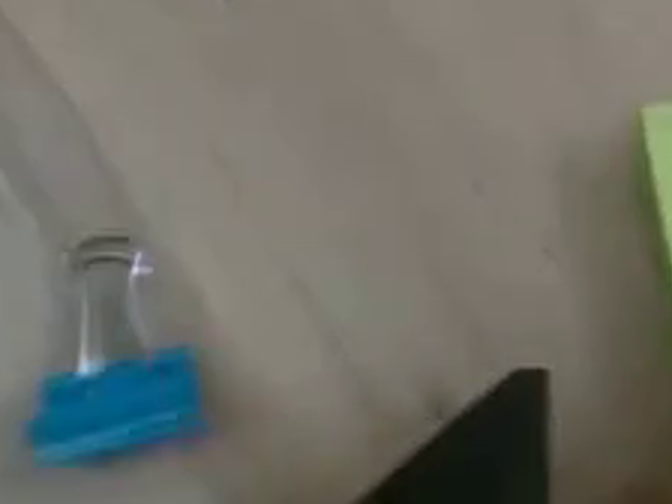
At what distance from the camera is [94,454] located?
0.112m

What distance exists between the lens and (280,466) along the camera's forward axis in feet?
0.362

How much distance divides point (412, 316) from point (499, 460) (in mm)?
36

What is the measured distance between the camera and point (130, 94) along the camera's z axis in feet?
0.397

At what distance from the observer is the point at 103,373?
0.110 m

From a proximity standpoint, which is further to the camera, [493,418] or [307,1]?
[307,1]

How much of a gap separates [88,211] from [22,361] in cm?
1.8

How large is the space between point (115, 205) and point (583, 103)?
5.6cm

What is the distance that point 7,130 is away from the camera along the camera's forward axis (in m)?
0.121

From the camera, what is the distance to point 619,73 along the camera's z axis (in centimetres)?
11.8

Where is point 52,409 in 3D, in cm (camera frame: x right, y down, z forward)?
(-2.8, 1.6, 10.8)

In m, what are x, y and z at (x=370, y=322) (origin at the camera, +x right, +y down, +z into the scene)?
(0.004, 0.008, 0.113)

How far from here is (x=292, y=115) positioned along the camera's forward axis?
119 millimetres

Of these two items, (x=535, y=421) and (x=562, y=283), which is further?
(x=562, y=283)

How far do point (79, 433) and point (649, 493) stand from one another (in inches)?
2.40

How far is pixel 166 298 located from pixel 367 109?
32mm

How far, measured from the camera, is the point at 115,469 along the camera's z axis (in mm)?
111

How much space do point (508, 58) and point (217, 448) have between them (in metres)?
0.057

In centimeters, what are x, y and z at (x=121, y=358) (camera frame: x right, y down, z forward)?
(-2.2, 1.2, 11.4)

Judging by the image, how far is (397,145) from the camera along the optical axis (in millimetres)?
118

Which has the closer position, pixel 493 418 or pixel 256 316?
pixel 493 418
